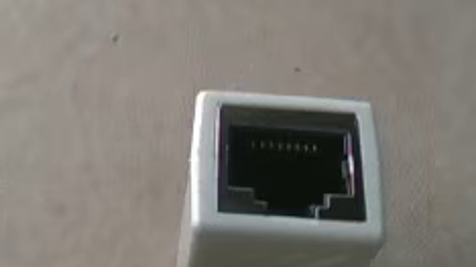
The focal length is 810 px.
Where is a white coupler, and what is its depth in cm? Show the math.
Position in the image: (279, 219)
Edges: (184, 214), (383, 228)
Span in pixels = √((383 − 184)² + (228 − 214)²) = 199 px
Real span ≈ 2.0 cm
Depth = focal length × real span ÷ span in pixels = 810 × 2.0 ÷ 199 = 8.1 cm
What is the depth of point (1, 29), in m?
0.14
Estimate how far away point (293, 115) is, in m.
0.09
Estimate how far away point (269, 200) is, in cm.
8.7
